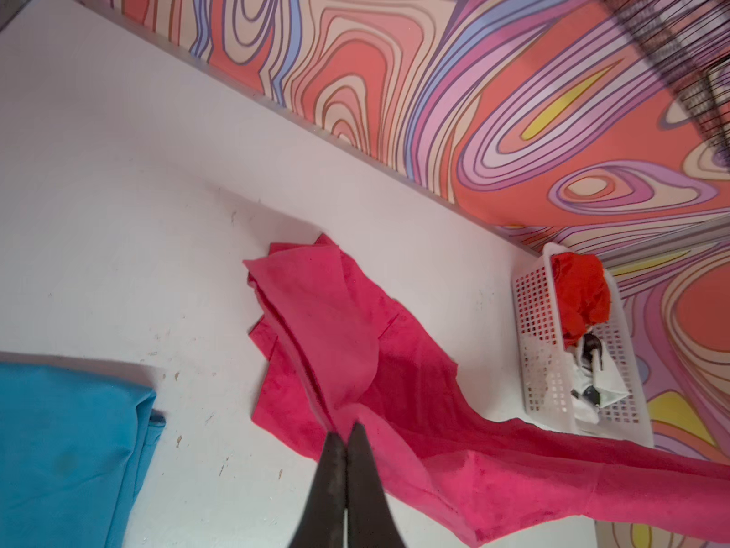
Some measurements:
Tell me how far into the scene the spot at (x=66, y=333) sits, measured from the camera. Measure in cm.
29.3 centimeters.
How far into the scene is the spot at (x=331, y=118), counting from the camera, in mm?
555 millimeters.
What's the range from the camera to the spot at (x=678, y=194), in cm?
63.7 centimeters.
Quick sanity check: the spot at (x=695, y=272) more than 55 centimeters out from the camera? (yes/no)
Yes.
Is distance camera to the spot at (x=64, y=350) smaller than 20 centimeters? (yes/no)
No.
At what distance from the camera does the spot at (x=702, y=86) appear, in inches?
18.3 inches.
